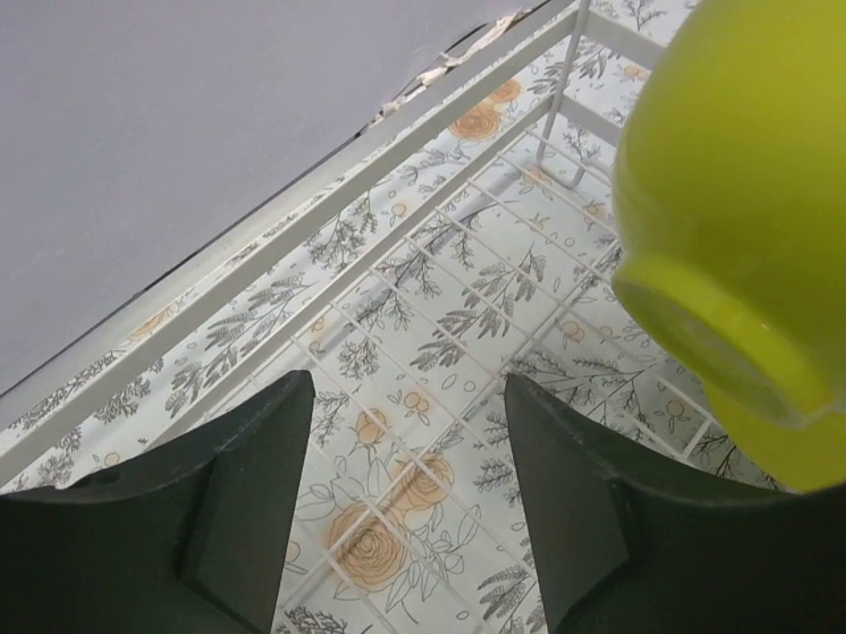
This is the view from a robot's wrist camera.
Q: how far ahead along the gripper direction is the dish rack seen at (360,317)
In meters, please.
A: Looking down the gripper's axis, the fingertips are behind the dish rack seen at (360,317) by 0.115 m.
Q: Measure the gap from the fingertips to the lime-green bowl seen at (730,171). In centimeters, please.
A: The Euclidean distance from the gripper fingertips to the lime-green bowl seen at (730,171) is 9.3 cm.
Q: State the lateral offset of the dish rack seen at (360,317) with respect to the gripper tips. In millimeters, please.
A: Compared with the fingertips, the dish rack seen at (360,317) sits off to the side by 30 mm left.
